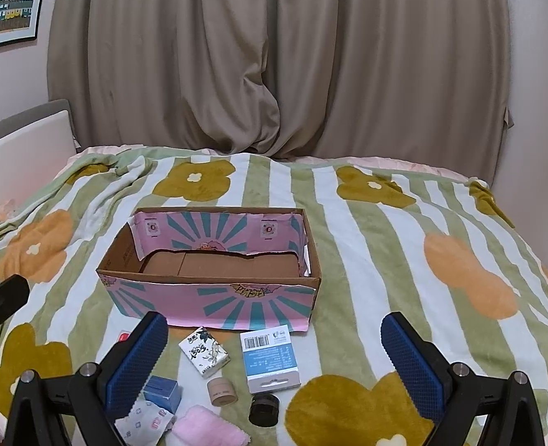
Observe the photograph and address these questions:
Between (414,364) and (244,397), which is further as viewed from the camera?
(244,397)

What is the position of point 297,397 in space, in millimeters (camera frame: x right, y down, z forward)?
(30, 212, 255)

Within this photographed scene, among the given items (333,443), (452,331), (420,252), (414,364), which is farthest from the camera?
(420,252)

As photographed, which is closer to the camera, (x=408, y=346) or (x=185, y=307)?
(x=408, y=346)

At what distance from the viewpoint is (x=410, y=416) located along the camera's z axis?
0.211 metres

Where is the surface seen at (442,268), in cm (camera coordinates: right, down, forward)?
(31.2, 8.1, 38.8)

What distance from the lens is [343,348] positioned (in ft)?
0.999

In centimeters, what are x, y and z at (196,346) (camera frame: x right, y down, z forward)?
(-10.1, 16.1, 29.4)

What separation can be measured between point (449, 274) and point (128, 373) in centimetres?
48.3

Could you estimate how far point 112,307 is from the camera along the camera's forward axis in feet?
1.095

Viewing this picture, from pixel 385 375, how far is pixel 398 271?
0.614ft

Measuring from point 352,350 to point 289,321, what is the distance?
0.320ft

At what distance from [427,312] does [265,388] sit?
0.266 metres

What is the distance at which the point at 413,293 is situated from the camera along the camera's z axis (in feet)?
1.176

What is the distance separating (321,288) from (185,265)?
23.4cm

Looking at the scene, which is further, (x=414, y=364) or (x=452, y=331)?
(x=452, y=331)

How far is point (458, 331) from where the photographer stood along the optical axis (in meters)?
0.289

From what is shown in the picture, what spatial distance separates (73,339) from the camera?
0.258 metres

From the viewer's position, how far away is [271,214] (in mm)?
419

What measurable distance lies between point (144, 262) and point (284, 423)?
0.348 metres

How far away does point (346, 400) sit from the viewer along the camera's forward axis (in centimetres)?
24.6

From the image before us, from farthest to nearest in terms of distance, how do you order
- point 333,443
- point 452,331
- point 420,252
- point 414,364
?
1. point 420,252
2. point 452,331
3. point 333,443
4. point 414,364

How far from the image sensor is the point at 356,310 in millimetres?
350
